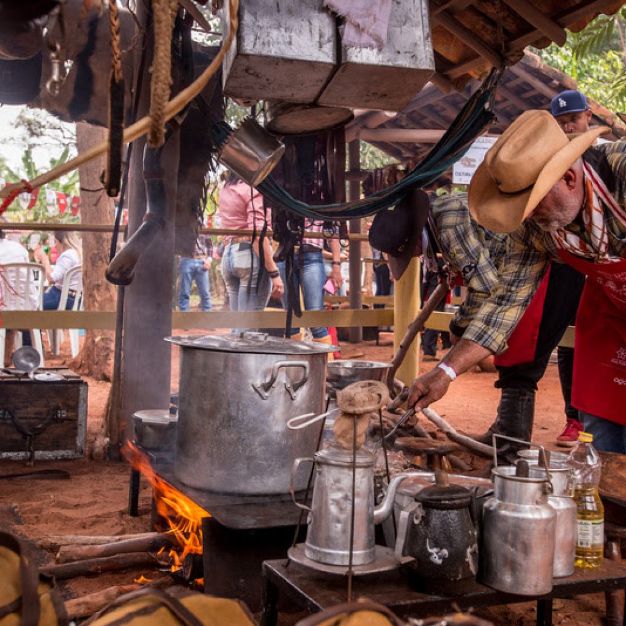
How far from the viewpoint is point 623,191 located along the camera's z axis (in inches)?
106

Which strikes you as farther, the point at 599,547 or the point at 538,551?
the point at 599,547

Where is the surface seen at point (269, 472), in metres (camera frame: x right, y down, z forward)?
(-0.17, 0.61, 2.70)

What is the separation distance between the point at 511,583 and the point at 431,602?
0.21 meters

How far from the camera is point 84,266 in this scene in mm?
8766

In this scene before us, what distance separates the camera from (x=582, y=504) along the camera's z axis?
2160 mm

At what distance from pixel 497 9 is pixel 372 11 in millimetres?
1293

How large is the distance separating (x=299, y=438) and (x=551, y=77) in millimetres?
6466

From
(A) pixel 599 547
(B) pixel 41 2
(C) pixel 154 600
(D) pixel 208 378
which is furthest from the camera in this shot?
(D) pixel 208 378

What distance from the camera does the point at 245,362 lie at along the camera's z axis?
2.66m

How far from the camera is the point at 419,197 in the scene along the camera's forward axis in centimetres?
420

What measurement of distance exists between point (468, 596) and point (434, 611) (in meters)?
0.09

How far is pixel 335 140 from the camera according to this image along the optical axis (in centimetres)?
438

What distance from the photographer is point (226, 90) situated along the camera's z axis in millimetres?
3086

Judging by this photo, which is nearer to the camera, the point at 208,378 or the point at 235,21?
the point at 235,21

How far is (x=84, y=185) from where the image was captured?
28.1 ft

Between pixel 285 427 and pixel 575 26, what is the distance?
110 inches

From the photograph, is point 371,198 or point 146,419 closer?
point 146,419

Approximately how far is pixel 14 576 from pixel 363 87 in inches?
99.2

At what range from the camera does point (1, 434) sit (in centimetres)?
466

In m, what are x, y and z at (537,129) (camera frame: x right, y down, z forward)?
(0.79, -0.64, 2.46)

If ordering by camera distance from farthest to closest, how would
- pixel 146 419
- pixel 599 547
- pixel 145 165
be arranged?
pixel 145 165
pixel 146 419
pixel 599 547

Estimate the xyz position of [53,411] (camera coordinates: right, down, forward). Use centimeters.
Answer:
(-175, 66, 473)
